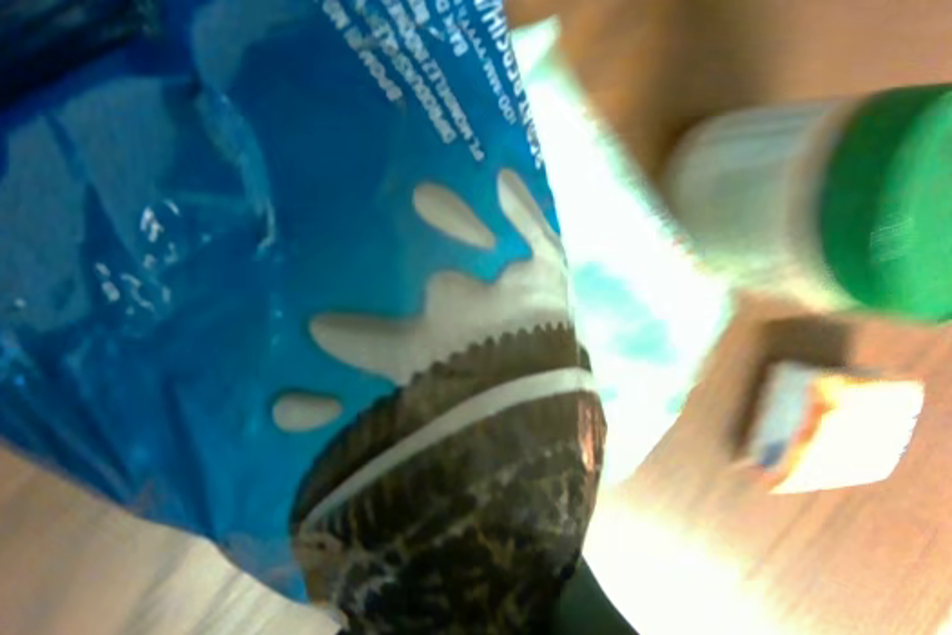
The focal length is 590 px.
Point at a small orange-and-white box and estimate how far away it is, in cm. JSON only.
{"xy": [836, 430], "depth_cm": 24.1}
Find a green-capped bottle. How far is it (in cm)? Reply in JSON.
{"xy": [882, 202], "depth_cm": 14.2}
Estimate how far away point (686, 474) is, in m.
0.25
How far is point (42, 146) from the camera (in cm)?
12.7
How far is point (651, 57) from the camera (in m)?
0.21
